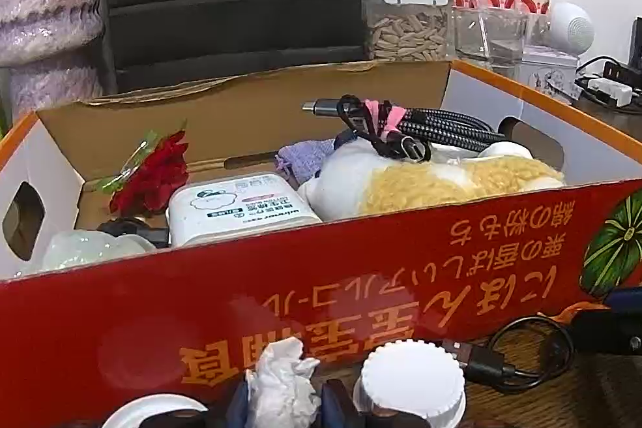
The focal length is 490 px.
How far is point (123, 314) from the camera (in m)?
0.14
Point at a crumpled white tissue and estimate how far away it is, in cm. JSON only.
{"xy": [281, 405], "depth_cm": 14.0}
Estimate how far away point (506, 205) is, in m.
0.15
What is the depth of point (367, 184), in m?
0.20
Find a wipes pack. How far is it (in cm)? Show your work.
Pixel: (235, 213)
Edges: (167, 219), (299, 196)
Size in the image = √((299 - 167)² + (219 - 196)²) = 134 px
Actual size ≈ 6.0 cm
Distance = focal length × actual size / size in the image = 490 × 6.0 / 134 = 21.9 cm
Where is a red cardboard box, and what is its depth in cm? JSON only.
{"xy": [160, 333], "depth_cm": 14.7}
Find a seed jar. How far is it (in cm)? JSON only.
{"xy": [405, 27], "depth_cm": 47.3}
